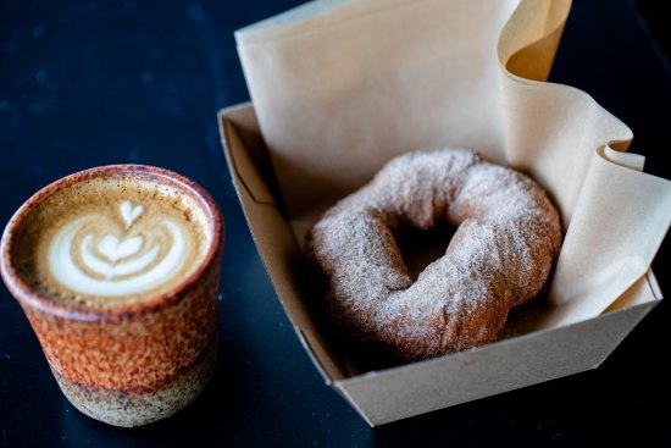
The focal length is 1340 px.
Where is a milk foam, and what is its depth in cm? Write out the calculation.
Pixel: (117, 252)
Opposite edges: (48, 260), (194, 242)
Apparent span = √((194 − 48)² + (260 − 242)²) = 147 px
Physical span ≈ 5.3 cm
Depth = focal length × physical span / apparent span = 1340 × 5.3 / 147 = 48.3 cm
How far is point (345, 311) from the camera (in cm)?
51.4
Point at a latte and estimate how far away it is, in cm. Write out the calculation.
Pixel: (112, 242)
Opposite edges: (20, 256), (208, 225)
Apparent span = √((208 − 20)² + (256 − 225)²) = 191 px
Physical span ≈ 6.9 cm
Depth = focal length × physical span / apparent span = 1340 × 6.9 / 191 = 48.4 cm
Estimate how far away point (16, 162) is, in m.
0.617
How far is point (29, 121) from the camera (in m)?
0.639
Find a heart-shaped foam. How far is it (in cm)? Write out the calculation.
Pixel: (118, 247)
Opposite edges: (98, 249), (140, 244)
Apparent span = √((140 − 98)² + (249 − 244)²) = 42 px
Physical span ≈ 1.5 cm
Depth = focal length × physical span / apparent span = 1340 × 1.5 / 42 = 47.9 cm
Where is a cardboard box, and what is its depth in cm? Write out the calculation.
Pixel: (423, 375)
Opposite edges: (240, 203), (592, 368)
Apparent span = √((592 − 240)² + (368 − 203)²) = 389 px
Physical span ≈ 14.0 cm
Depth = focal length × physical span / apparent span = 1340 × 14.0 / 389 = 48.2 cm
